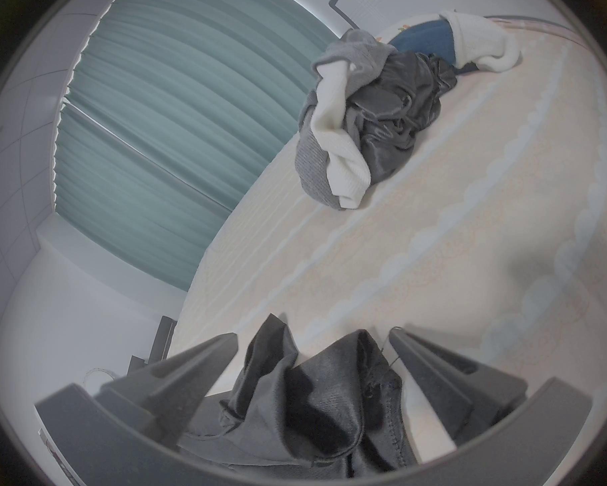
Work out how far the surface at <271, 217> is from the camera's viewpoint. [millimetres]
400 mm

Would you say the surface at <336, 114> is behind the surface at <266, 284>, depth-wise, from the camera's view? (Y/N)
N

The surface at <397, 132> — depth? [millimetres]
140 mm

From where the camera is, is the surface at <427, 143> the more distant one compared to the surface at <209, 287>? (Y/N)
N

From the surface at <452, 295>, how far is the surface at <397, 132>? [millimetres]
153 mm

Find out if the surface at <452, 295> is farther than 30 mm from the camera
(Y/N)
Y

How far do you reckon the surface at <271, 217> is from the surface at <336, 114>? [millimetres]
282 mm

